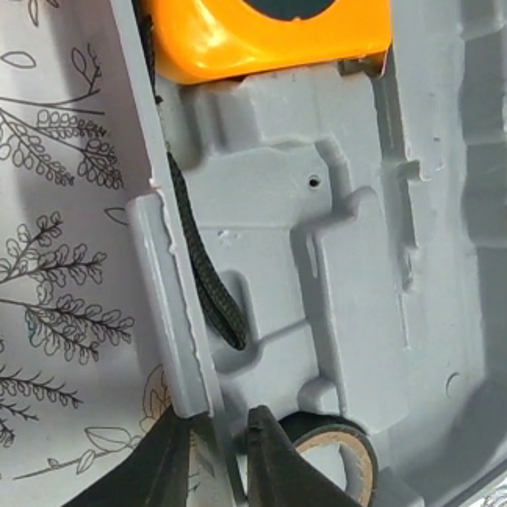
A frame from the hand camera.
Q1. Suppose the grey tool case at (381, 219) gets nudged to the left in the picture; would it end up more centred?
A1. yes

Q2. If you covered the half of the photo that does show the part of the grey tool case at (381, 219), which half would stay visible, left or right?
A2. left

